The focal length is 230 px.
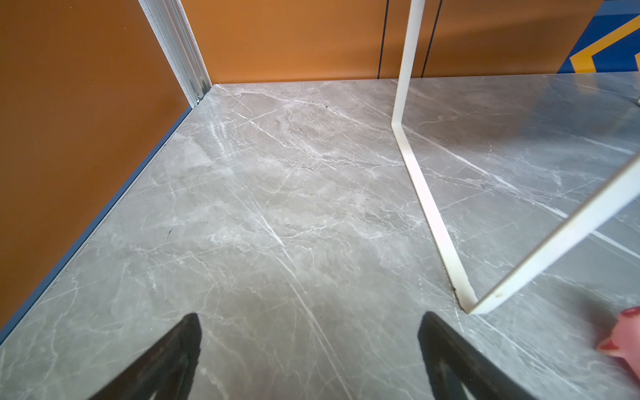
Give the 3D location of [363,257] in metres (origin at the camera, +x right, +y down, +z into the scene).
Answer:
(0.034, 0.042, 0.181)

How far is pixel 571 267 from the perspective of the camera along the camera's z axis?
16.8 cm

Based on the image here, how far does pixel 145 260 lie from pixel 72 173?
0.163m

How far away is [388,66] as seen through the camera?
1.270 feet

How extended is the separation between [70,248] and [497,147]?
484mm

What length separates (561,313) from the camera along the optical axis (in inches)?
5.95

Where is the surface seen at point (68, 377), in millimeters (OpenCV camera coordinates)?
(-163, 108, 142)

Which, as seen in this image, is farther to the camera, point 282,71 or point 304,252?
point 282,71

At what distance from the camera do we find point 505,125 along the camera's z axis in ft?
0.886

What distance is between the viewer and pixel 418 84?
343 millimetres

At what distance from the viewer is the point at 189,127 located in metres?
0.313

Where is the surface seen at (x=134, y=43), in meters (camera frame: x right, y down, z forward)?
(-0.264, -0.207, 0.306)

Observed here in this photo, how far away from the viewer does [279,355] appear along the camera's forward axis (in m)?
0.144

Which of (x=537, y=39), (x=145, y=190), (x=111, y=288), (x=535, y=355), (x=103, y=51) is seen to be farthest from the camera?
(x=537, y=39)

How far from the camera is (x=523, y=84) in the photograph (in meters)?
0.323

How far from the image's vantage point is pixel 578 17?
322 mm

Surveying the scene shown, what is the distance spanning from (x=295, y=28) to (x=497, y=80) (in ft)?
1.027

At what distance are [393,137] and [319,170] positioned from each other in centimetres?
10.0

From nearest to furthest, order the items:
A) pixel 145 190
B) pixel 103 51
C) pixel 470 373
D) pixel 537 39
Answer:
pixel 470 373 < pixel 145 190 < pixel 103 51 < pixel 537 39

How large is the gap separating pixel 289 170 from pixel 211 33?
307 millimetres

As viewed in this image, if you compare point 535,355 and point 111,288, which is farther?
point 111,288

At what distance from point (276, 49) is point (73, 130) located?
29.9 centimetres
